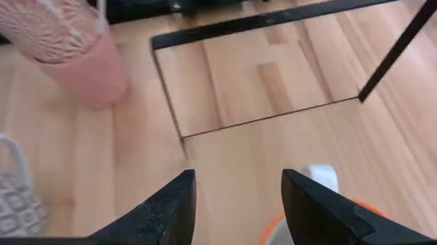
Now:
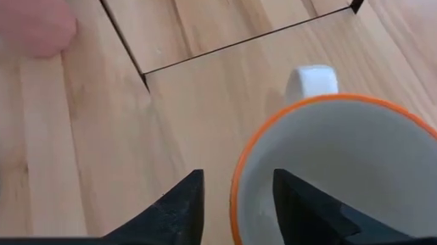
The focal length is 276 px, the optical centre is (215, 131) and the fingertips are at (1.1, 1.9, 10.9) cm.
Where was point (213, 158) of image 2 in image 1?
[236, 219]
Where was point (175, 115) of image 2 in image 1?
[206, 176]
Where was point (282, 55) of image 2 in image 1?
[299, 132]
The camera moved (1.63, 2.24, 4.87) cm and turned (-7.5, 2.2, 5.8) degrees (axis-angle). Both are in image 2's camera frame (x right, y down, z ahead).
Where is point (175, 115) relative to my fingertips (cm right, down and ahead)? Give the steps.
In image 1: (206, 176)
Lens distortion: small
Without the rotation = (206, 176) rotated by (7.5, -2.2, -5.8) degrees = (198, 141)
Shift in y = 141 − 115 = 26 px
Pixels from centre = 141 − 131 = 10 px
Depth = (focal length × move down − pixels from centre × move ahead) ÷ shift = (276 × 2.24 − 10 × 4.87) ÷ 26 = (618.24 − 48.7) ÷ 26 = 569.54 ÷ 26 = 21.9 cm
Right of the camera = (x − centre x) × depth ÷ focal length = (175 − 215) × 21.9 ÷ 276 = -3.2 cm
Down from the camera = (y − centre y) × depth ÷ focal length = (115 − 131) × 21.9 ÷ 276 = -1.3 cm
Offset = (right, down, depth) − fingertips = (-3.2, -1.3, 21.9) − (1.1, 1.9, 10.9) = (-4.3, -3.2, 11.0) cm
Between the fingers? no
